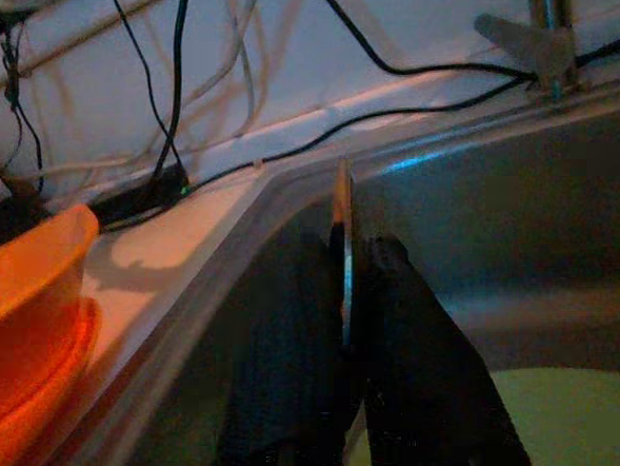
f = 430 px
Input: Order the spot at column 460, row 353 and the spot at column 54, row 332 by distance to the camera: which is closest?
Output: The spot at column 460, row 353
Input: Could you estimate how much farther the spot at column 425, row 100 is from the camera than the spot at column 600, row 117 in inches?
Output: About 4.1 in
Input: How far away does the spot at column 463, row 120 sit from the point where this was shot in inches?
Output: About 13.9 in
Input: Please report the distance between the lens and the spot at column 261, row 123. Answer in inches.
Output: About 18.2 in
